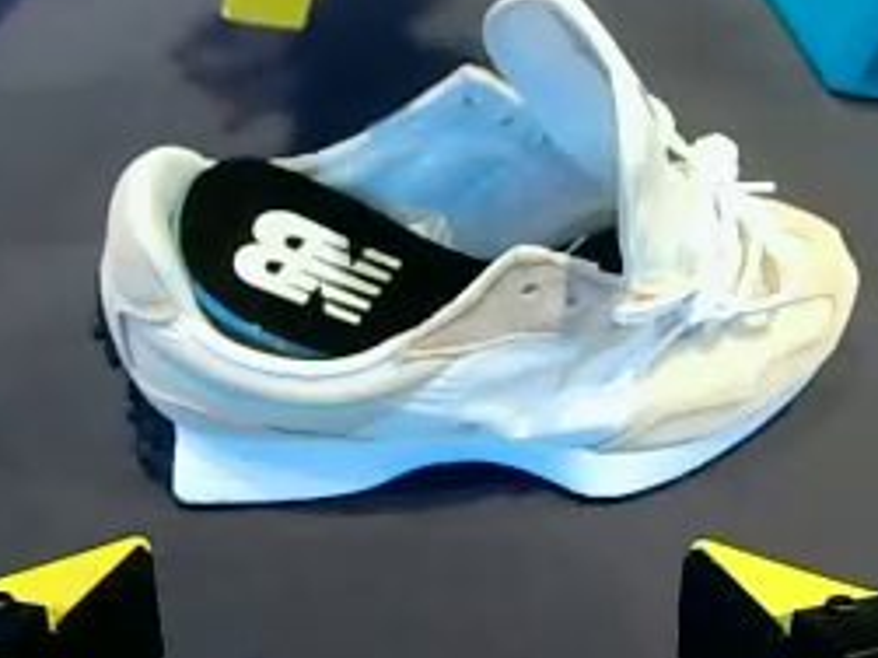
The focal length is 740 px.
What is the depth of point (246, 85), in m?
0.389
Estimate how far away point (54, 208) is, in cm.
33.2
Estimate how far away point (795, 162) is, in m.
0.379
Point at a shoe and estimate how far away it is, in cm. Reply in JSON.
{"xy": [526, 281], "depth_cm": 18.6}
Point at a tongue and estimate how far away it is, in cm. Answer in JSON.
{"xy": [550, 40], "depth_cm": 18.2}
